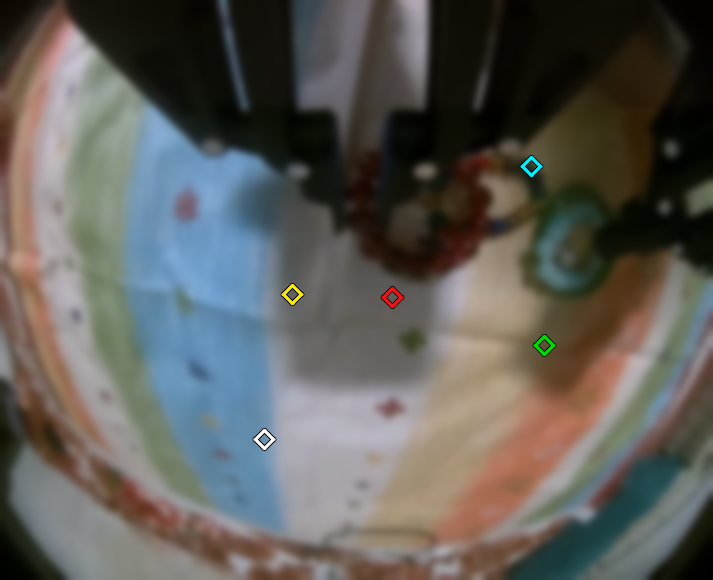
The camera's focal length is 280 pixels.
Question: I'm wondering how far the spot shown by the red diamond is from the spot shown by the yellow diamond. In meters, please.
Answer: 0.052 metres.

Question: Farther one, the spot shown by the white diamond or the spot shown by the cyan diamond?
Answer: The spot shown by the white diamond.

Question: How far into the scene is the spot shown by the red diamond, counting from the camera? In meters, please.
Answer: 0.143 metres.

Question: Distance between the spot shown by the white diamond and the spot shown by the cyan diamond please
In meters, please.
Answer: 0.268 metres.

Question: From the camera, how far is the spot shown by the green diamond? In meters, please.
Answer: 0.154 metres.

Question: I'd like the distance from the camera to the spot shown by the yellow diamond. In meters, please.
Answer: 0.143 metres.

